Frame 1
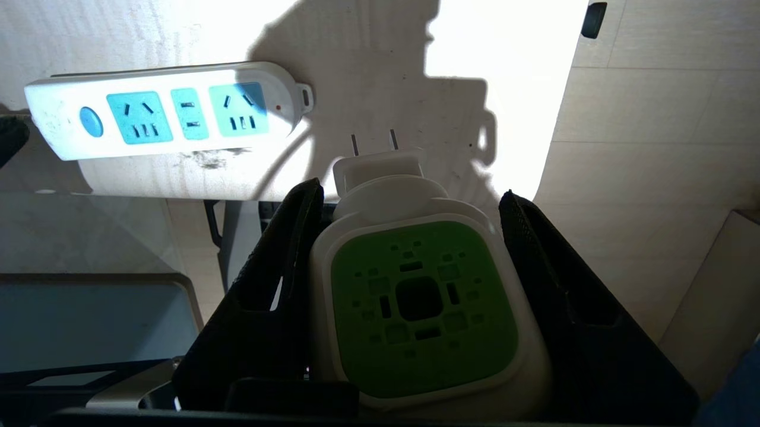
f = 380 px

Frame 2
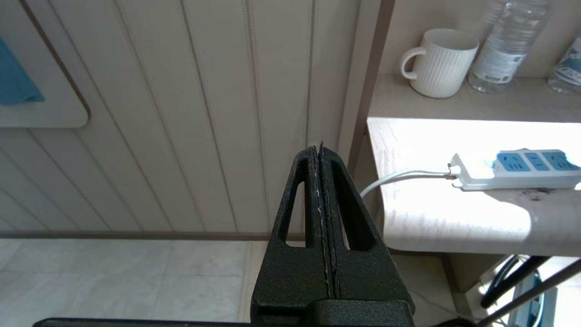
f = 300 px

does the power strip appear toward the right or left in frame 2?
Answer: right
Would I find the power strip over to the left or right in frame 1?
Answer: left
